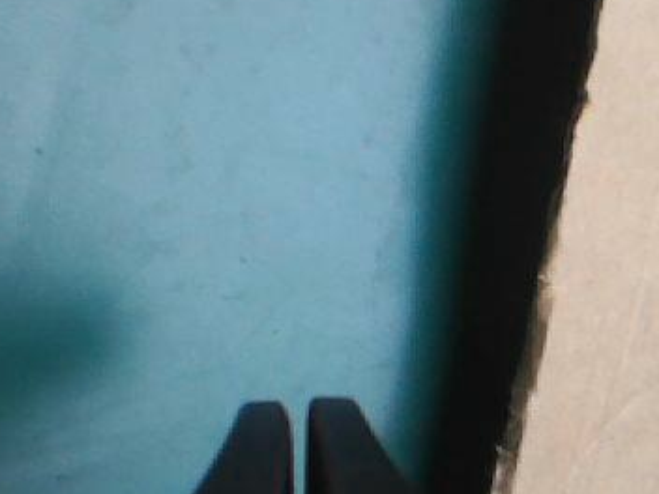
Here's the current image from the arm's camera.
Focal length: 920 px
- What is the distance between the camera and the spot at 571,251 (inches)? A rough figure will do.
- around 7 in
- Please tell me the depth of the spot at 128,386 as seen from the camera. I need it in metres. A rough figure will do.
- around 0.16 m
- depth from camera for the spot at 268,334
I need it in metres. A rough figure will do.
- around 0.17 m
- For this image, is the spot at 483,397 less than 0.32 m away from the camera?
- yep
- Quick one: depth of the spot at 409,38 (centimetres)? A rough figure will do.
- around 18 cm
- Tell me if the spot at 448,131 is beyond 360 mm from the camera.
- nope
